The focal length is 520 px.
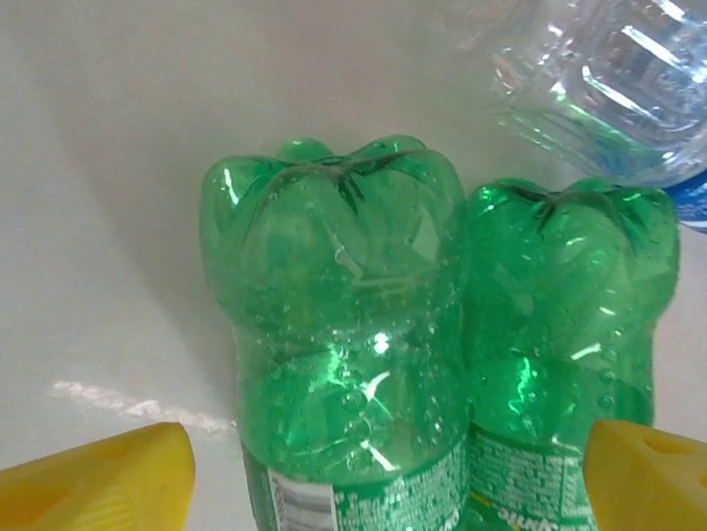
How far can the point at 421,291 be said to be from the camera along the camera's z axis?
0.367 ft

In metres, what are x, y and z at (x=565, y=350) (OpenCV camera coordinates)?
(0.055, 0.022, 0.131)

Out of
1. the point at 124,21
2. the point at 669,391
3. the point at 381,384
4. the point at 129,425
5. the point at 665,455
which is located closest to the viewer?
the point at 665,455

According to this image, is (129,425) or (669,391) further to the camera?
(669,391)

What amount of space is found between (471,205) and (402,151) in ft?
0.123

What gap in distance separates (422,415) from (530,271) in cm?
4.5

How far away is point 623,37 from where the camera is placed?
108 mm

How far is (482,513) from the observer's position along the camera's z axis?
151 mm

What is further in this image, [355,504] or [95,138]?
[95,138]

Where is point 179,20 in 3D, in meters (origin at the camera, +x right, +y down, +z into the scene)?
(-0.046, -0.065, 0.137)

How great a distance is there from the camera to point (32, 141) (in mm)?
133

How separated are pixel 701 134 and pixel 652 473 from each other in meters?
0.094

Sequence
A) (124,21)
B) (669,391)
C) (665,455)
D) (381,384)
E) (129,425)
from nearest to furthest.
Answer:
1. (665,455)
2. (381,384)
3. (124,21)
4. (129,425)
5. (669,391)

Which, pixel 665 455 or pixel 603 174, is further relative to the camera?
pixel 603 174

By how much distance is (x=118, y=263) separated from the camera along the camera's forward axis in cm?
14.5

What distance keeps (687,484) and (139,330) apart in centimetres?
13.5

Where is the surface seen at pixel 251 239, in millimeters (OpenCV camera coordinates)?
(-19, -5, 100)

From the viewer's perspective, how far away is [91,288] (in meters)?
0.144

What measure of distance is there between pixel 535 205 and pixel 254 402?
0.085 metres

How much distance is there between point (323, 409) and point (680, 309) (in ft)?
0.587

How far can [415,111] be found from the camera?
0.527ft

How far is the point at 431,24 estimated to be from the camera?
0.156 metres

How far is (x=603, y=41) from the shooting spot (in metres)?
0.108
